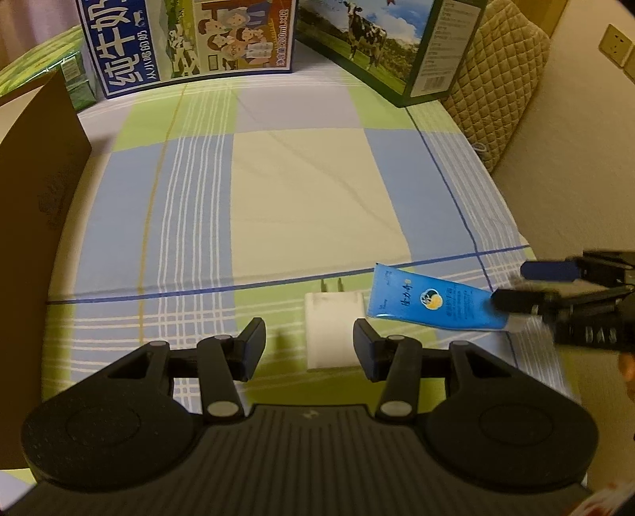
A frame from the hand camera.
Estimate, in the real 3D scene, the distance from the blue milk carton box at (x=191, y=40) to the blue tube at (x=433, y=306).

40.2 cm

What depth does the camera see the green cow-print box at (x=381, y=44) at?

30.0 cm

what depth is the white plug adapter at (x=333, y=330) at

18.3 cm

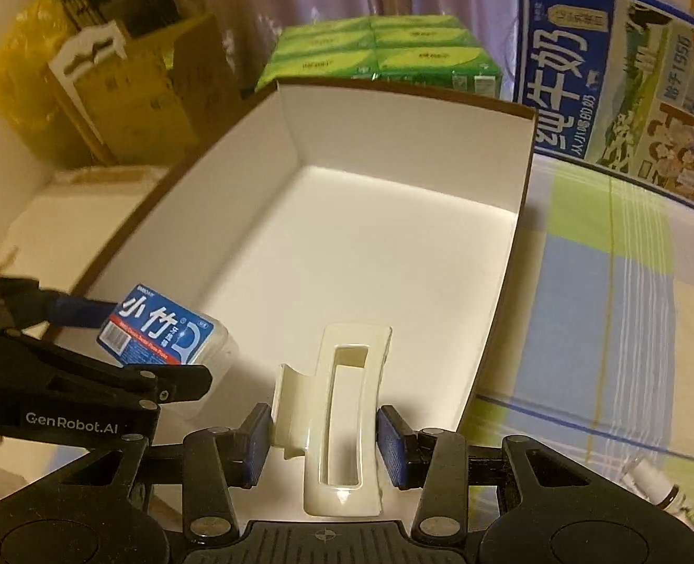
Estimate, in the real 3D scene, the distance from the box at (x=409, y=125) to the floss case at (x=164, y=332).

26.5 cm

What depth does the camera see the checked cloth at (x=613, y=298) at?

28.6 cm

what depth is the box at (x=409, y=125) at

33.0 cm

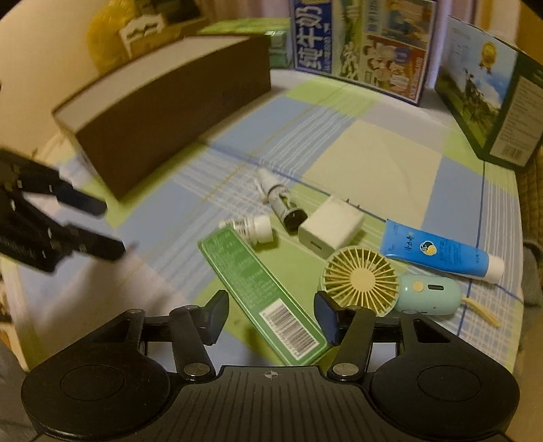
Estimate, in the real 3D scene, the distance from point (x=122, y=50) to point (x=192, y=184).

143.3 cm

What depth does the camera see the green carton at (x=261, y=296) at?

15.1 cm

what depth is point (x=311, y=220) at

22.2 cm

